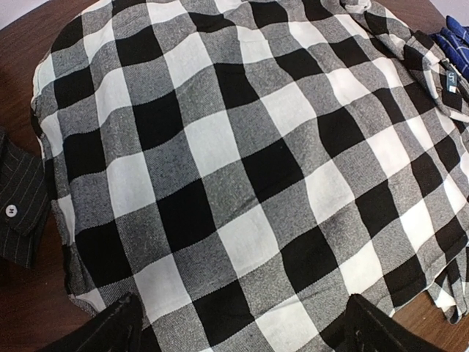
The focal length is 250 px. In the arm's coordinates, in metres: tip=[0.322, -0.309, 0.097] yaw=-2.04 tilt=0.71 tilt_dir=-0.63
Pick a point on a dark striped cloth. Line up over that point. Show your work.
Dark striped cloth: at (25, 205)
Spot straight below the gripper: (227, 285)
Error right in the image ≈ -0.178 m
Error up in the image ≈ 0.049 m
Image right, in the arm's axes = (cos(yaw), sin(yaw)) = (cos(-2.04), sin(-2.04)) = (-0.452, -0.892)
Image up, in the arm's axes = (-sin(yaw), cos(yaw)) = (0.892, -0.452)
Move = error right · image right + error up · image up = -0.178 · (-0.452, -0.892) + 0.049 · (0.892, -0.452) = (0.124, 0.137) m
Goal = tip + move = (0.322, -0.309) + (0.124, 0.137) = (0.446, -0.172) m
Distance to move = √(0.124² + 0.137²) = 0.185 m
Lined up before the move (within 0.02 m)? 0.185 ≥ 0.02, so no
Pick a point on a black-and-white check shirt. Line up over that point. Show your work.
Black-and-white check shirt: at (256, 160)
Spot straight below the gripper: (227, 285)
Error right in the image ≈ 0.020 m
Error up in the image ≈ 0.094 m
Image right, in the arm's axes = (cos(yaw), sin(yaw)) = (cos(-2.04), sin(-2.04)) = (-0.452, -0.892)
Image up, in the arm's axes = (-sin(yaw), cos(yaw)) = (0.892, -0.452)
Move = error right · image right + error up · image up = 0.020 · (-0.452, -0.892) + 0.094 · (0.892, -0.452) = (0.075, -0.060) m
Goal = tip + move = (0.322, -0.309) + (0.075, -0.060) = (0.397, -0.369) m
Distance to move = √(0.075² + (-0.060)²) = 0.096 m
Lined up before the move (within 0.02 m)? 0.096 ≥ 0.02, so no
